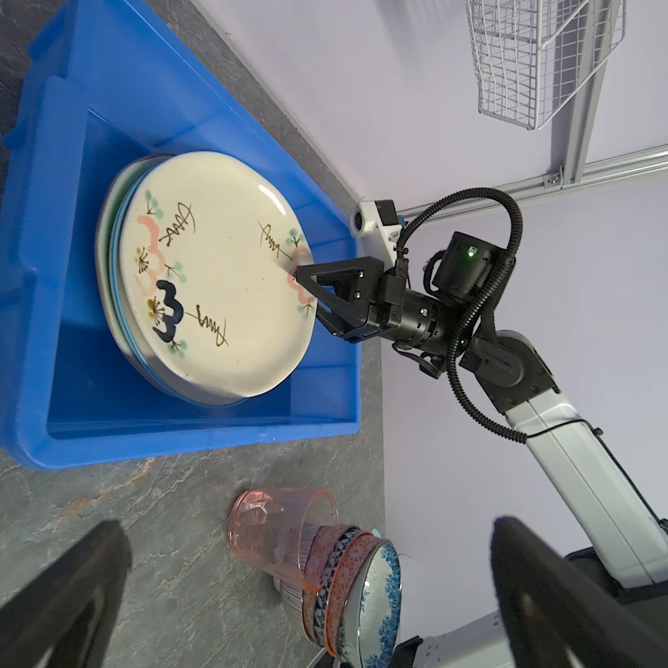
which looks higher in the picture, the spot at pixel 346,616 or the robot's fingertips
The robot's fingertips.
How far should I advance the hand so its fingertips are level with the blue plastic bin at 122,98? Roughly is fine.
0.25 m.
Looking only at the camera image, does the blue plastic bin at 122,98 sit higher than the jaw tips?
Yes.
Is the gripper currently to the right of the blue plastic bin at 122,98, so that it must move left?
Yes.
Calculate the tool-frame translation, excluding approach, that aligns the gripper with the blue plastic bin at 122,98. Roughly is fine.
0.13 m left, 0.10 m up.
